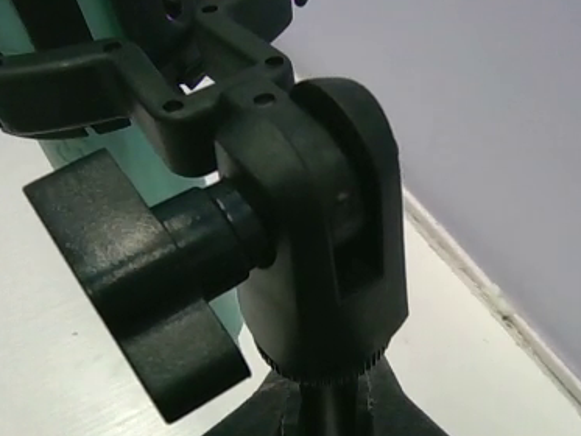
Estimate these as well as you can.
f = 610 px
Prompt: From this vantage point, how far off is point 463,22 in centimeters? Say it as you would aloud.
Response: Forty centimetres

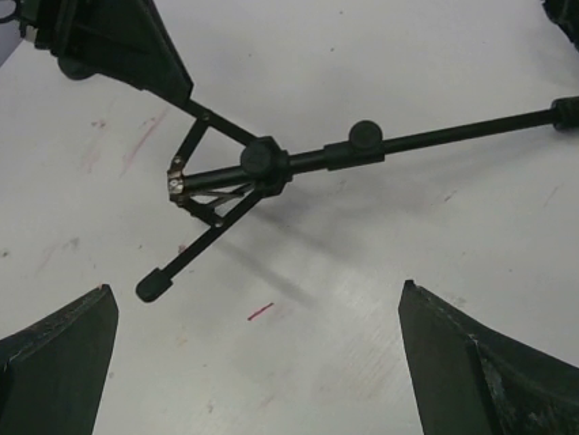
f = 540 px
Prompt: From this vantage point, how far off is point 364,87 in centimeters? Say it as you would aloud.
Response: Forty-six centimetres

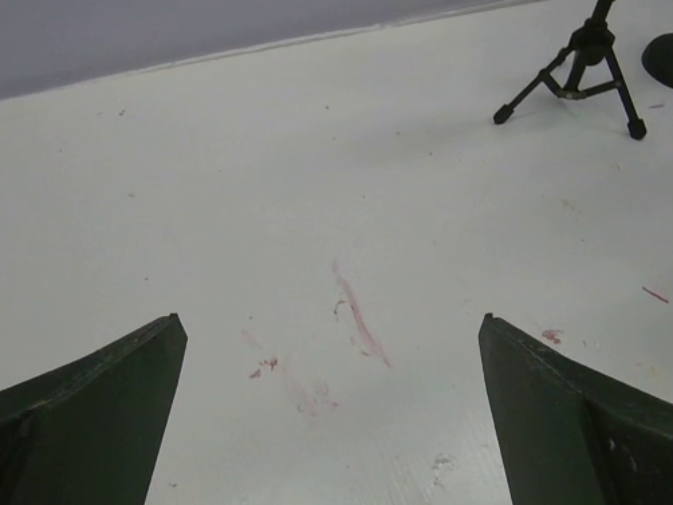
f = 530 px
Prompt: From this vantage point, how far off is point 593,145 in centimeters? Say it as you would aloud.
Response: Fifty-six centimetres

